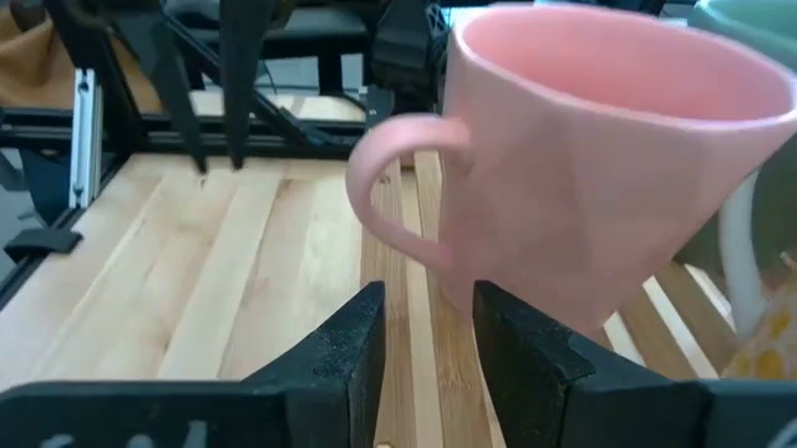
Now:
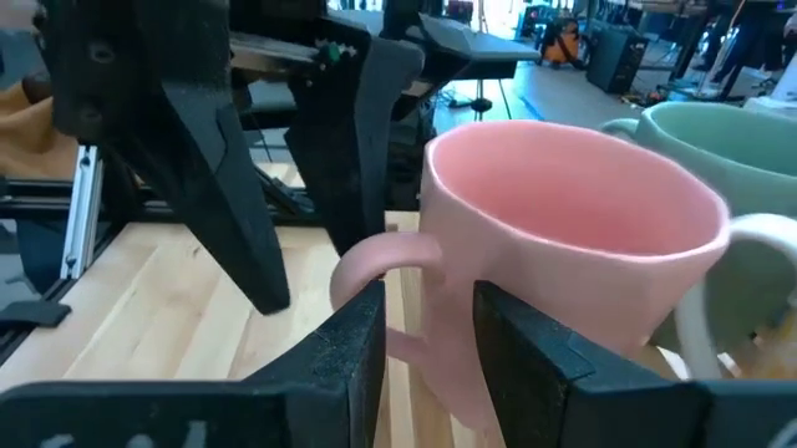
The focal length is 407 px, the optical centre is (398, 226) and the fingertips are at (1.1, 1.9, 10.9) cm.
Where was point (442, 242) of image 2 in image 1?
[470, 122]
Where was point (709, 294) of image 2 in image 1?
[758, 203]
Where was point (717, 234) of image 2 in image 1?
[791, 108]
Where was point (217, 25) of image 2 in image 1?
out of view
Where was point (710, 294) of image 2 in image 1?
[759, 203]
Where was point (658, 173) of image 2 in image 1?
[718, 56]
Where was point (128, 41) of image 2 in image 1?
out of view
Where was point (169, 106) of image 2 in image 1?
out of view
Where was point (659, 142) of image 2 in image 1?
[720, 28]
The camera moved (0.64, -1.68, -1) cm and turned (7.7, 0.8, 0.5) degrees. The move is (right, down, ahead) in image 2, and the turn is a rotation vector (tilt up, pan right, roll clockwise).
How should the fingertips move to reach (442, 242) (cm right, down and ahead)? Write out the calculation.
Same point in image 1: (470, 122)
Lens distortion: small
With the camera's turn undone = (470, 122) rotated by (-7.7, -0.8, -0.5) degrees = (462, 178)
Parallax in y = 178 - 242 = -64 px
Pixels from centre = 178 - 226 = -48 px
Depth = (focal length * move down - pixels from centre * move ahead) / parallax = (407 * (-1.68) - (-48) * (-1)) / (-64) = (-683.76 - 48) / (-64) = -731.76 / (-64) = 11.4 cm
Right of the camera = (x - centre x) * depth / focal length = (442 - 398) * 11.4 / 407 = 1.2 cm
Down from the camera = (y - centre y) * depth / focal length = (242 - 226) * 11.4 / 407 = 0.4 cm
From the fingertips = (right, down, depth) - fingertips = (1.2, 0.4, 11.4) - (1.1, 1.9, 10.9) = (0.1, -1.5, 0.5) cm
Is that point where the fingertips would close? maybe
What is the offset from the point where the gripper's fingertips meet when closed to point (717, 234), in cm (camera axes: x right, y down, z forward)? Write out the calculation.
Same point in image 1: (791, 108)
Lens distortion: small
With the camera's turn undone = (791, 108) rotated by (-7.7, -0.8, -0.5) degrees = (768, 163)
Parallax in y = 163 - 234 = -71 px
Pixels from centre = 163 - 226 = -63 px
Depth = (focal length * move down - pixels from centre * move ahead) / parallax = (407 * (-1.68) - (-63) * (-1)) / (-71) = (-683.76 - 63) / (-71) = -746.76 / (-71) = 10.5 cm
Right of the camera: about 8.4 cm
Down from the camera: about 0.2 cm
From the fingertips = (right, down, depth) - fingertips = (8.4, 0.2, 10.5) - (1.1, 1.9, 10.9) = (7.3, -1.7, -0.4) cm
Is that point where the fingertips would close? no
